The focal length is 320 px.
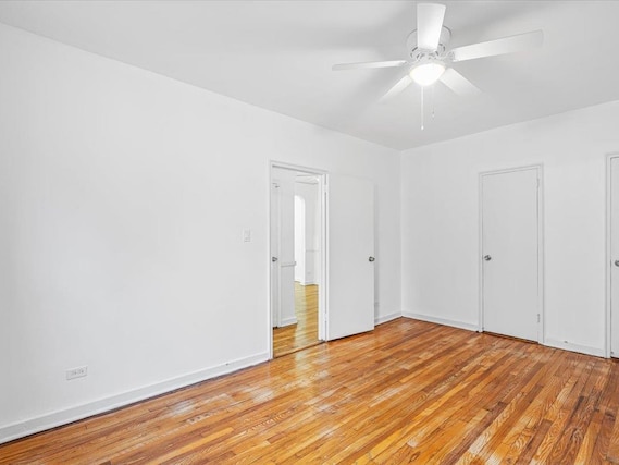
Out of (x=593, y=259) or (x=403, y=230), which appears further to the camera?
(x=403, y=230)

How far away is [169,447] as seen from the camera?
199cm

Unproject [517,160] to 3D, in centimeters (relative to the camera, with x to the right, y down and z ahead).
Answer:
(253, -87, 378)

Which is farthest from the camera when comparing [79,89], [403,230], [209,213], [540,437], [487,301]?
[403,230]

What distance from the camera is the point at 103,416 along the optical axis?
2.34 m

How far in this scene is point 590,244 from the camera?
10.6ft

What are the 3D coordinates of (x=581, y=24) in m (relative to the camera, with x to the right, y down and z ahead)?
(1.71, -1.30, 1.93)

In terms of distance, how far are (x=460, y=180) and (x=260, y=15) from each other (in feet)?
11.2

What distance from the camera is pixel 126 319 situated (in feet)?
8.22

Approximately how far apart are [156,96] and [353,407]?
114 inches

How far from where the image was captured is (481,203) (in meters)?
4.10

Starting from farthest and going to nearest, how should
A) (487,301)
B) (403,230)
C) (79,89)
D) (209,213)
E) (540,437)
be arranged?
(403,230), (487,301), (209,213), (79,89), (540,437)

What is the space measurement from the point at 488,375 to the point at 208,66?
11.7 feet

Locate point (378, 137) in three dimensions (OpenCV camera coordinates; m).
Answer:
(0.94, -1.29, 4.34)

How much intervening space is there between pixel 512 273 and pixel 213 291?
346 centimetres

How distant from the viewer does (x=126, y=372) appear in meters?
2.50

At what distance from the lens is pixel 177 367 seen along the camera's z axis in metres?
2.75

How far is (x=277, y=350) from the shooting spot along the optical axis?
360cm

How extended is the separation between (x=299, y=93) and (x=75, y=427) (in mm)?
3080

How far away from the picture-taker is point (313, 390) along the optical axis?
2.64 meters

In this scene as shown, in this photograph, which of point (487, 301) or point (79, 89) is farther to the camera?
point (487, 301)

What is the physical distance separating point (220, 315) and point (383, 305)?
8.48ft

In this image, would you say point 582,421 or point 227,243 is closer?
point 582,421
